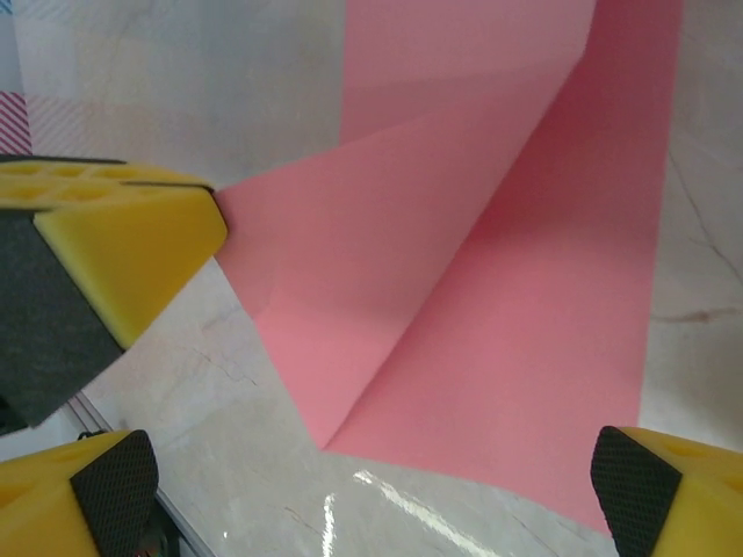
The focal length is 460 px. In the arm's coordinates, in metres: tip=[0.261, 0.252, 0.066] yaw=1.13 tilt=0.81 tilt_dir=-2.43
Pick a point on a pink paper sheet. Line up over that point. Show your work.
Pink paper sheet: at (478, 359)
Where the gripper would land: (507, 376)
Error right in the picture: about -0.010 m
Error up in the picture: about 0.003 m
Picture right, in the arm's axes = (cos(yaw), sin(yaw)) = (cos(1.13), sin(1.13)) = (0.427, 0.904)
Picture up, in the arm's axes = (-sin(yaw), cos(yaw)) = (-0.904, 0.427)
Move = error right * picture right + error up * picture up = -0.010 * (0.427, 0.904) + 0.003 * (-0.904, 0.427) = (-0.007, -0.008) m
New position = tip + move = (0.261, 0.252) + (-0.007, -0.008) = (0.254, 0.244) m
Distance to move = sqrt((-0.007)^2 + (-0.008)^2) = 0.011 m
Lined up to begin with (within 0.02 m)? 0.011 < 0.02, so yes
